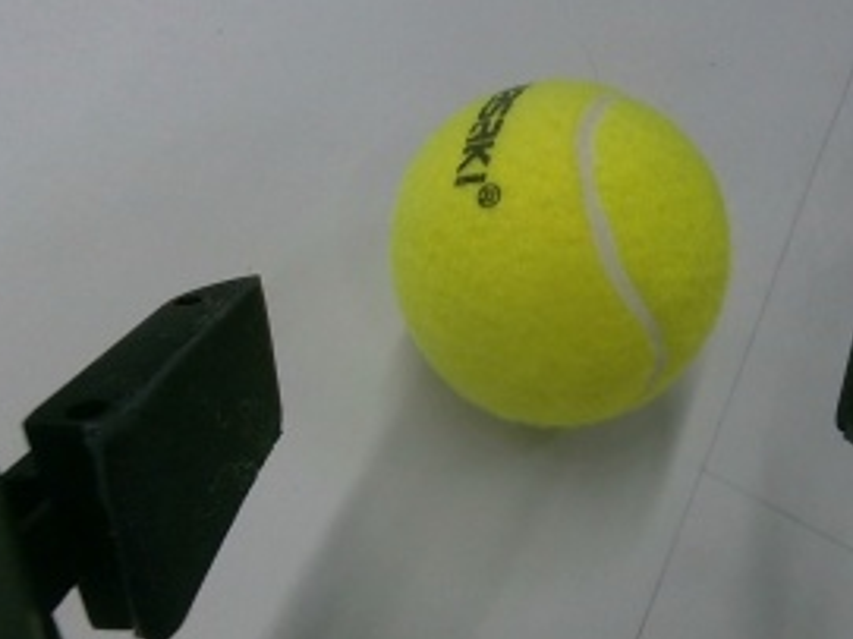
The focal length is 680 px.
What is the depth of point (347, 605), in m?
0.132
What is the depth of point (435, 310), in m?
0.117
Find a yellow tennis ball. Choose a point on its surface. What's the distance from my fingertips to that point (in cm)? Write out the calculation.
Where the fingertips would meet: pixel (578, 410), depth ≈ 11.2 cm
Yellow tennis ball: pixel (561, 253), depth ≈ 10.7 cm
Forward = object depth − fingertip depth = 10.7 − 11.2 = -0.5 cm
Right of the fingertips ≈ -0.3 cm
Down from the fingertips ≈ -2.5 cm
Straight-line distance = √(forward² + right² + down²) = √((-0.5)² + (-0.3)² + (-2.5)²) = 2.6 cm
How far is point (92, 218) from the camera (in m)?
0.163
